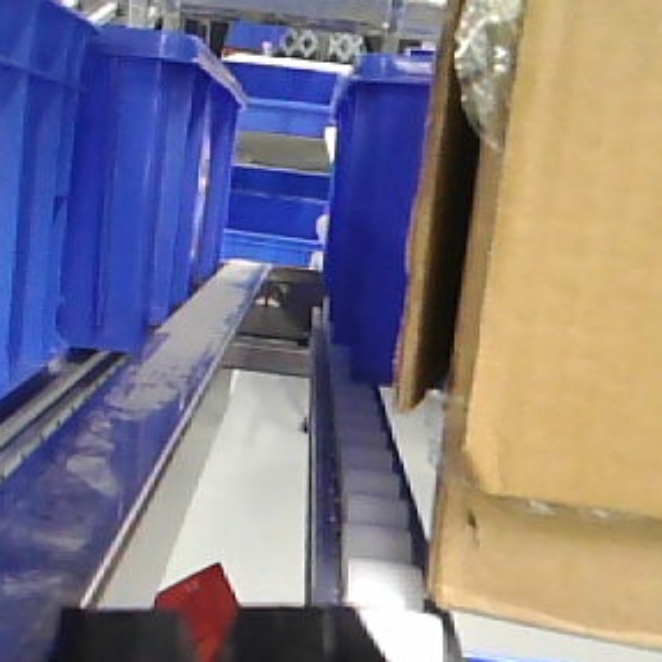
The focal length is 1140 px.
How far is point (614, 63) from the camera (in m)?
0.253
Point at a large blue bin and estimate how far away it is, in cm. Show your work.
Location: (151, 151)
Edge pixels: (123, 348), (172, 34)
Apparent size = sqrt((172 - 123)^2 + (348 - 34)^2) = 318 px
Real size: about 17.2 cm
Depth = focal length * real size / apparent size = 1140 * 17.2 / 318 = 61.7 cm
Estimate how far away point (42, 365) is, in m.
0.573
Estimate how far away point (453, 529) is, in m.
0.297
